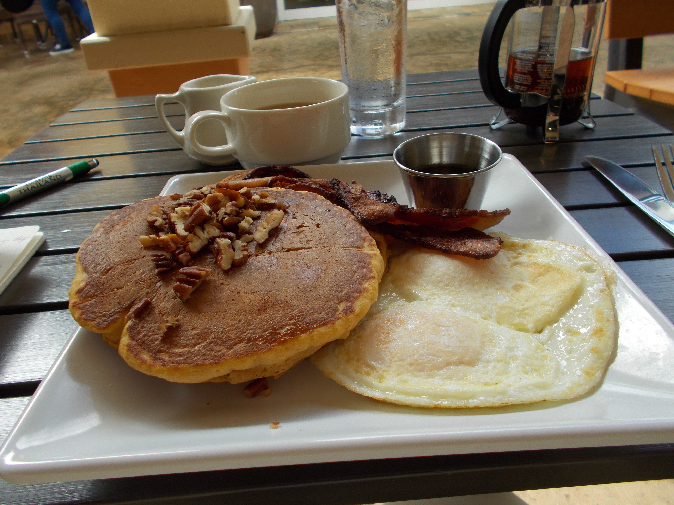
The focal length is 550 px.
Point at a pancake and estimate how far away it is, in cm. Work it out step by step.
Position in the image: (230, 301)
Edge pixels: (71, 312), (381, 274)
Size in pixels = sqrt((381 - 71)**2 + (312 - 274)**2) = 312 px
Real size ~ 14.0 cm
Distance from the camera = focal length * real size / size in pixels = 550 * 14.0 / 312 = 24.7 cm
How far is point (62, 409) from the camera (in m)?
0.223
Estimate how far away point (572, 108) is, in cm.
46.1
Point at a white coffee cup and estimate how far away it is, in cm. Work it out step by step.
Position in the image: (278, 123)
Edge pixels: (185, 131), (348, 115)
Size in pixels = sqrt((348 - 185)**2 + (131 - 115)**2) = 164 px
Real size ~ 11.6 cm
Distance from the camera = focal length * real size / size in pixels = 550 * 11.6 / 164 = 38.9 cm
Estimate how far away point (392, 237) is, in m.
0.309
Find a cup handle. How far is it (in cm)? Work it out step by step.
Position in the image: (163, 117)
Edge pixels: (164, 95), (181, 147)
Size in pixels = sqrt((181 - 164)**2 + (147 - 95)**2) = 55 px
Real size ~ 4.4 cm
Distance from the camera = focal length * real size / size in pixels = 550 * 4.4 / 55 = 44.0 cm
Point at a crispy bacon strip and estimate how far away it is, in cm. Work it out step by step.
Position in the image: (393, 214)
Edge pixels: (220, 182), (499, 242)
Size in pixels = sqrt((499 - 220)**2 + (242 - 182)**2) = 285 px
Real size ~ 15.8 cm
Distance from the camera = focal length * real size / size in pixels = 550 * 15.8 / 285 = 30.5 cm
